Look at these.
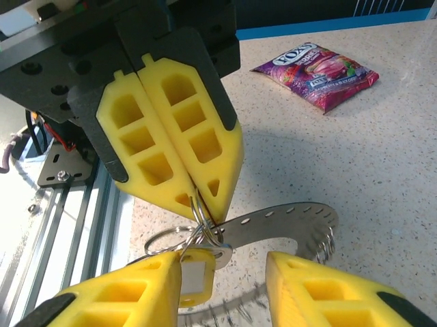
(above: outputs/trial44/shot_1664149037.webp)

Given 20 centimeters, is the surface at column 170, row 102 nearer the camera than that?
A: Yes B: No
A
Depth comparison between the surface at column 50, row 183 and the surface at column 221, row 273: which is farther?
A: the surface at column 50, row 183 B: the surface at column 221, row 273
A
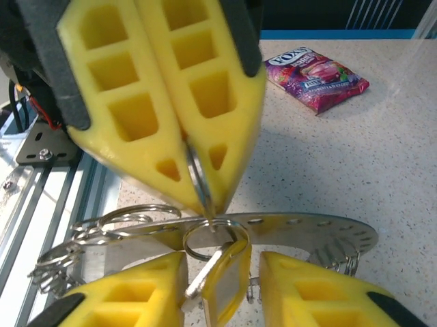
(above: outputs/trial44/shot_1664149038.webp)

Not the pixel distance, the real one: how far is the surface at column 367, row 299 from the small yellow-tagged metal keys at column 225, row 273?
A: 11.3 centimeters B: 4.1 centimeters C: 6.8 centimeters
B
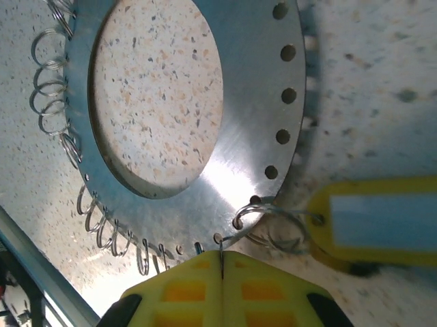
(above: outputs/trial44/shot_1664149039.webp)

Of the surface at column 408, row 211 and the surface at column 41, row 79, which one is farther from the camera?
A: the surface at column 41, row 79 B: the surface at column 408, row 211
A
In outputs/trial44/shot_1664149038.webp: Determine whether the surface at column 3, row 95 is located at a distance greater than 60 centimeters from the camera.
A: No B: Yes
A
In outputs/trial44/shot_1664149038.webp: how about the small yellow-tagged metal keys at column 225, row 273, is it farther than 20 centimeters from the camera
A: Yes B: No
B
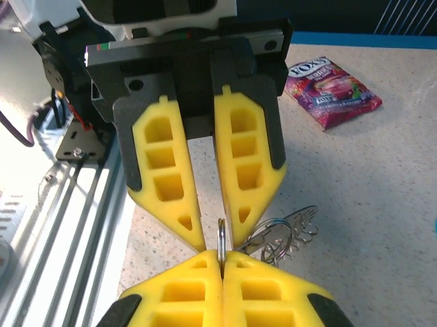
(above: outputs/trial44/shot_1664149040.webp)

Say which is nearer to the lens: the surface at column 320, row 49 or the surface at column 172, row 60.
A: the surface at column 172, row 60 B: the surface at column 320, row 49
A
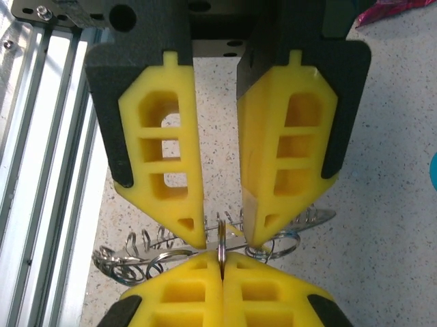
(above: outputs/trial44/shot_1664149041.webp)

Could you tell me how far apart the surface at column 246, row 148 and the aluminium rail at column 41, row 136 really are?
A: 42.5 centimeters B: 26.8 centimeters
B
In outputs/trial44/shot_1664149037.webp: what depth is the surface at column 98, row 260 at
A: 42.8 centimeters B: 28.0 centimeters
B
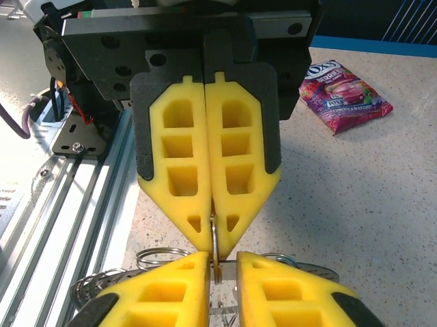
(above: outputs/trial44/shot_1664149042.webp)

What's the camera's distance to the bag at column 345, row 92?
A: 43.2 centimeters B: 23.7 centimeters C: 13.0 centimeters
A
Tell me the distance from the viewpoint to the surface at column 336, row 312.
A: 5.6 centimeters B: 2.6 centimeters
A
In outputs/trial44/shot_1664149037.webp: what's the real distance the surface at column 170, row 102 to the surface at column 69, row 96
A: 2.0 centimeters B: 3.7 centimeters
B
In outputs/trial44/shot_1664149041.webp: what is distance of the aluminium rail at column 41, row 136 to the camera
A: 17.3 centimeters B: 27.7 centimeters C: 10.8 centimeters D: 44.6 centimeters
B
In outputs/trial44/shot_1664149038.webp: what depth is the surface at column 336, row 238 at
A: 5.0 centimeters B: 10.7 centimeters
B
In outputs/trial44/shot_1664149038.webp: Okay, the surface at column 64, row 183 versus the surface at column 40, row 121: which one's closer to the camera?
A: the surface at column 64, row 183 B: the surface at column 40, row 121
A
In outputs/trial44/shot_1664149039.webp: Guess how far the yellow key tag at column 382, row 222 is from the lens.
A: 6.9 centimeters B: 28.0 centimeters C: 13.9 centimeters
A
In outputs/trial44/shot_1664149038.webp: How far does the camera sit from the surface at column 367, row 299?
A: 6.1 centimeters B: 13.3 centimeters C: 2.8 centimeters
A
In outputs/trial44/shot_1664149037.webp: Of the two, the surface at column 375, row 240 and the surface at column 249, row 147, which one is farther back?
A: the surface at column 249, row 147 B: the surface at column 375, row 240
A
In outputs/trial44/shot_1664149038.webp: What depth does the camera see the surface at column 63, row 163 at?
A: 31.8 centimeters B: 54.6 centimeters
A
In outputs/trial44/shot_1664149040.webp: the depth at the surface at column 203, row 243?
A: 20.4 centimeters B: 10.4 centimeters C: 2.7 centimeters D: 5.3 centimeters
B
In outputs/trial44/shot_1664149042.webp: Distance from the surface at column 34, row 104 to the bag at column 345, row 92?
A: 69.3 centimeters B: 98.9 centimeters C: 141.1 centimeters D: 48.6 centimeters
D
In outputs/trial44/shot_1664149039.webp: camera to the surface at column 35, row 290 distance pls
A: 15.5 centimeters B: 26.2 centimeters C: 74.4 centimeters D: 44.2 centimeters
B
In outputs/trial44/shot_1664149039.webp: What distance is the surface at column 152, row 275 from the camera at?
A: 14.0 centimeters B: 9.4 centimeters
A
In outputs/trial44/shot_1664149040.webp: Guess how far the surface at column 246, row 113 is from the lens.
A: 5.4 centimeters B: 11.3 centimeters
B
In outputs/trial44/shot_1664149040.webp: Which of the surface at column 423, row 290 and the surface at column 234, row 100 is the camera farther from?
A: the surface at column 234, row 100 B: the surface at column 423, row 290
B
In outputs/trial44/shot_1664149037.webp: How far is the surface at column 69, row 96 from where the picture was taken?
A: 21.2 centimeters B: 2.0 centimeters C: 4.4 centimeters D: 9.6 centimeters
D
